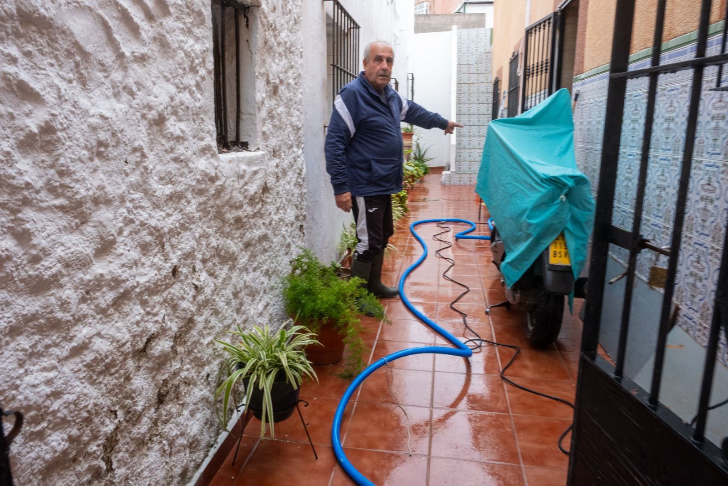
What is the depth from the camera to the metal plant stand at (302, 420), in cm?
235.7
